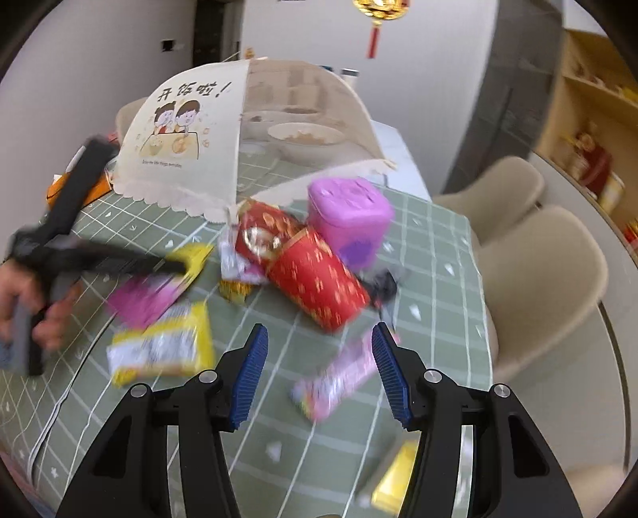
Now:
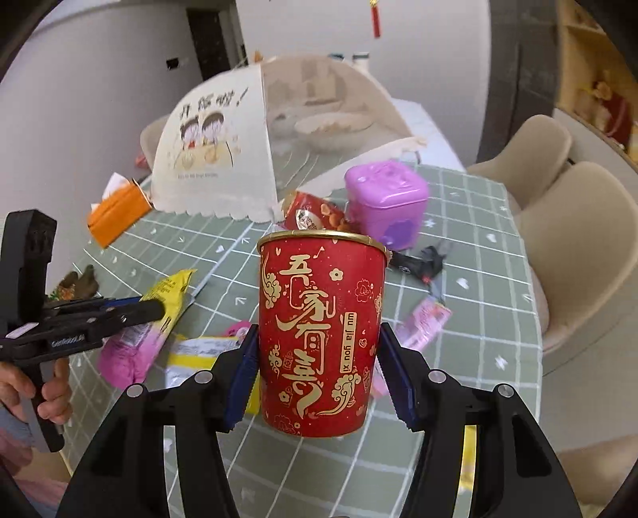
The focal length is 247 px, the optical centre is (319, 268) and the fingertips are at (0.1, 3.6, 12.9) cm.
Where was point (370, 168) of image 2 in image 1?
[336, 183]
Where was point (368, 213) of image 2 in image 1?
[327, 229]
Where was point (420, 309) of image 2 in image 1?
[369, 333]
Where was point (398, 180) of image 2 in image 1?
[362, 199]
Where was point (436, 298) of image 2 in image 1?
[387, 324]
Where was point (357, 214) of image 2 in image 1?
[315, 227]
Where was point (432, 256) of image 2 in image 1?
[386, 282]
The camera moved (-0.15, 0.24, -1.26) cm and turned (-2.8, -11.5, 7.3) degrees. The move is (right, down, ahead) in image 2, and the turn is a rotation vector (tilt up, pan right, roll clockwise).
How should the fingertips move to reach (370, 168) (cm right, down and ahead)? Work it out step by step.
Same point in image 1: (336, 183)
Lens distortion: small
With the camera's turn undone = (336, 183) rotated by (2.8, 11.5, -7.3) degrees = (375, 162)
Shift in y = 162 - 168 = -6 px, too small to triangulate
Depth by eye ≈ 25.8 cm
Right of the camera ≈ 5.8 cm
Down from the camera ≈ -11.3 cm
From the fingertips = (right, down, depth) - fingertips = (5.8, -11.3, 25.8) - (0.1, 3.6, 12.9) = (5.7, -14.9, 12.9) cm
Between the fingers? no
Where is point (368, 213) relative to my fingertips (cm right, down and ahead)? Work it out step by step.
Same point in image 1: (327, 229)
Lens distortion: small
With the camera's turn undone = (327, 229) rotated by (2.8, 11.5, -7.3) degrees = (372, 211)
Shift in x = 372 - 368 = 4 px, too small to triangulate
Depth by eye ≈ 24.0 cm
Right of the camera ≈ 5.0 cm
Down from the camera ≈ -5.5 cm
From the fingertips = (right, down, depth) - fingertips = (5.0, -5.5, 24.0) - (0.1, 3.6, 12.9) = (4.9, -9.1, 11.1) cm
Between the fingers? no
